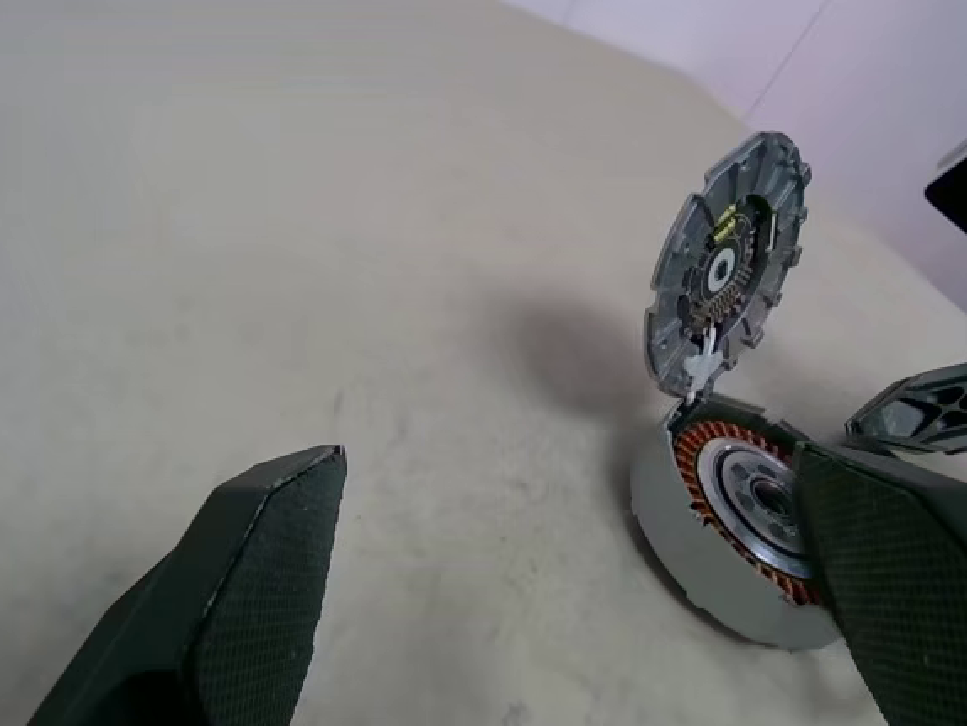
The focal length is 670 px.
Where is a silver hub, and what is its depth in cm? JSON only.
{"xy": [748, 485], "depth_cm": 21.6}
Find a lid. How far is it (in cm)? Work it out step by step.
Position in the image: (728, 251)
Opposite edges: (665, 390), (786, 137)
Size in pixels = √((786 - 665)² + (390 - 137)²) = 280 px
Actual size ≈ 8.6 cm
Distance = focal length · actual size / size in pixels = 670 · 8.6 / 280 = 20.6 cm
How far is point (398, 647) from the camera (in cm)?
15.6
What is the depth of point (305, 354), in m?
0.207
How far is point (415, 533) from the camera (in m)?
0.181
